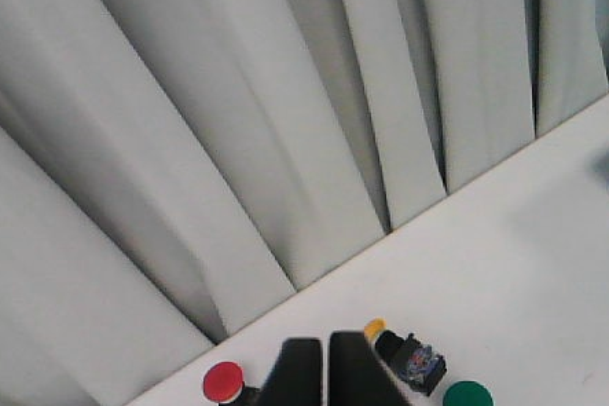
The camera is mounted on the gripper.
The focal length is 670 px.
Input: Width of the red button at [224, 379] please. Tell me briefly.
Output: The red button at [224, 379] measures 1.4 inches across.
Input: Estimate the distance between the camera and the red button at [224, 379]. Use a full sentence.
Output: The z-distance from the camera to the red button at [224, 379] is 23.6 inches.
